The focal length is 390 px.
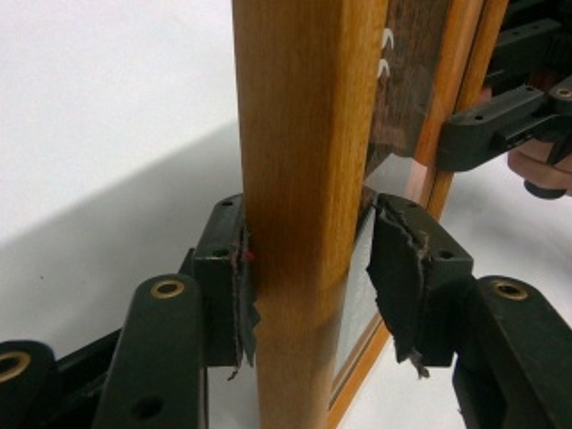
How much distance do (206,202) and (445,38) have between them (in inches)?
5.42

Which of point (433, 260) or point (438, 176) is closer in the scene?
point (433, 260)

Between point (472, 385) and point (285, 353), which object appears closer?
point (472, 385)

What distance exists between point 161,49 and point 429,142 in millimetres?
214

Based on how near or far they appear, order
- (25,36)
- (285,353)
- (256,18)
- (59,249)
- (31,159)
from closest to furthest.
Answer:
1. (256,18)
2. (285,353)
3. (59,249)
4. (31,159)
5. (25,36)

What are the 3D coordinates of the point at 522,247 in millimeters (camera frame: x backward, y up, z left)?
(-291, -25, -176)

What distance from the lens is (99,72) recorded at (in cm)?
23.8

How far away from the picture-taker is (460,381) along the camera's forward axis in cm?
7.2

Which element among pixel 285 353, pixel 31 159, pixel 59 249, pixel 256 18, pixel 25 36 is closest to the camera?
pixel 256 18

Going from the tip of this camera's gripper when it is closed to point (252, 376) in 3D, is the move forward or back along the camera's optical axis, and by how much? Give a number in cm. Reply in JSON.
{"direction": "forward", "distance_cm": 5.3}

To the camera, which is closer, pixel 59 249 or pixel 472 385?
pixel 472 385

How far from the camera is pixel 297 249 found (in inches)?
3.13

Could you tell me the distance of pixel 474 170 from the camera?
0.332 metres

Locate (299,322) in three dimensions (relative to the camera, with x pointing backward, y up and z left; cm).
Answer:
(-8.9, -2.5, -0.3)

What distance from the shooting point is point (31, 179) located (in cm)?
18.0

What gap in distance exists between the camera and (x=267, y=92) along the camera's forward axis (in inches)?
2.61

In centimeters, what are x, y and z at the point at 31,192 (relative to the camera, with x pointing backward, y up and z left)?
(-17.6, 1.0, 11.8)

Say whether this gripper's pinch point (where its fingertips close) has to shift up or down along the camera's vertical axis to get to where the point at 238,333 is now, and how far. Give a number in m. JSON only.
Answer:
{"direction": "down", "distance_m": 0.022}

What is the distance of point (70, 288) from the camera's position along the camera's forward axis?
15.8 cm

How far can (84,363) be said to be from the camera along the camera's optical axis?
0.064 m

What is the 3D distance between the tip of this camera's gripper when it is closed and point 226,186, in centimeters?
11.8

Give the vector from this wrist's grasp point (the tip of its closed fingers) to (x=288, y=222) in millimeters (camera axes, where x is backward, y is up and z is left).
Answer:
(34, 0, 7)

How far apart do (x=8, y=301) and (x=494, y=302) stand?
16.5 centimetres

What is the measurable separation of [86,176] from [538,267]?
30.4cm

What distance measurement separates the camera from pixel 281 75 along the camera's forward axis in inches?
2.48

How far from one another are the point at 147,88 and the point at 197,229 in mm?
109

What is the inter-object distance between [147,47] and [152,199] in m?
0.133
